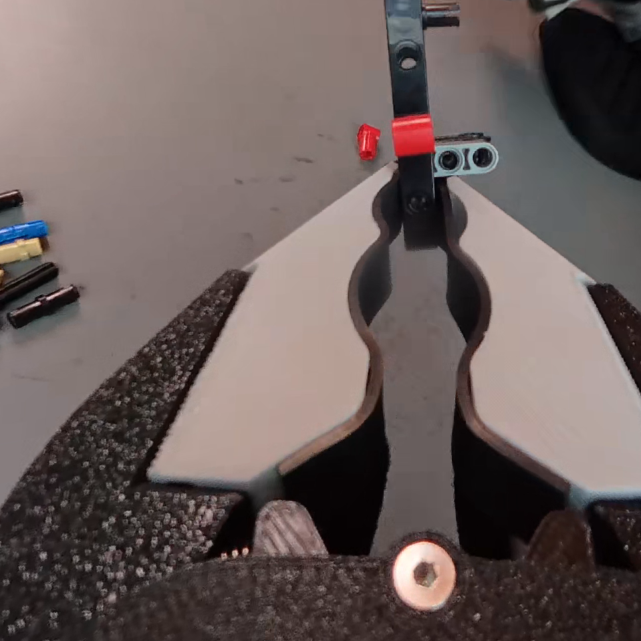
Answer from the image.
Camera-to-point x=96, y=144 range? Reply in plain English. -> From where the picture was taken, point x=96, y=144 is about 18.2 cm away.
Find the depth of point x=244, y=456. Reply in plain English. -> As far as I can tell, point x=244, y=456 is 7.3 cm from the camera.
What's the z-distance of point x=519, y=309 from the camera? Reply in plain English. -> Measured from the camera, point x=519, y=309 is 8.6 cm away.
